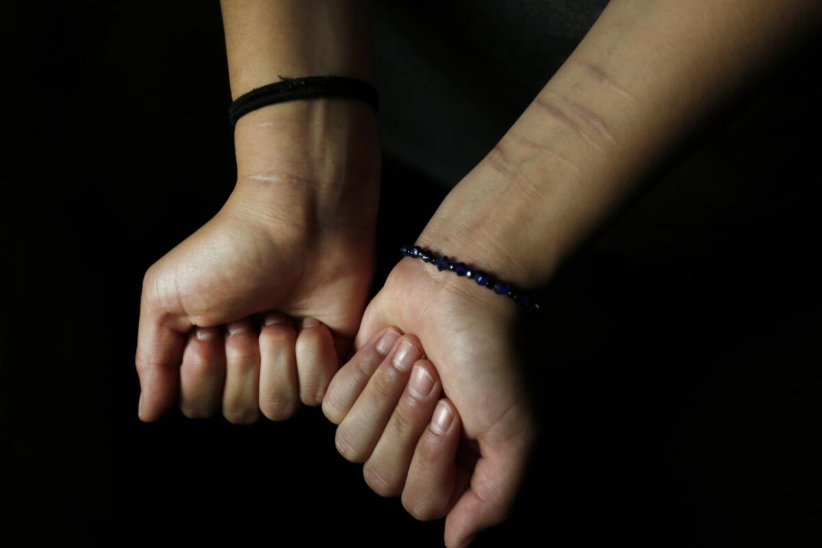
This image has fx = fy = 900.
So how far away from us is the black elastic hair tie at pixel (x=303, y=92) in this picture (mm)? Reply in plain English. The depth of the black elastic hair tie at pixel (x=303, y=92) is 345 mm.
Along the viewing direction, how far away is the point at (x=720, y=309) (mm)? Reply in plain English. From the lens, the point at (x=720, y=309) is about 370 mm away.
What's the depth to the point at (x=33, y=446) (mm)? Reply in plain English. The distance between the lens and the point at (x=33, y=446) is 345 mm.
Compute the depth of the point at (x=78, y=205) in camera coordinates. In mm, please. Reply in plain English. The depth of the point at (x=78, y=205) is 389 mm.
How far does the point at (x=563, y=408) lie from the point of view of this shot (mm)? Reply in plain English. In camera coordinates, the point at (x=563, y=408) has a depth of 359 mm.
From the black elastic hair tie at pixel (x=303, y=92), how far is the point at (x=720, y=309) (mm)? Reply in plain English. A string stretched from the black elastic hair tie at pixel (x=303, y=92) to the point at (x=720, y=309) would measure 191 mm.
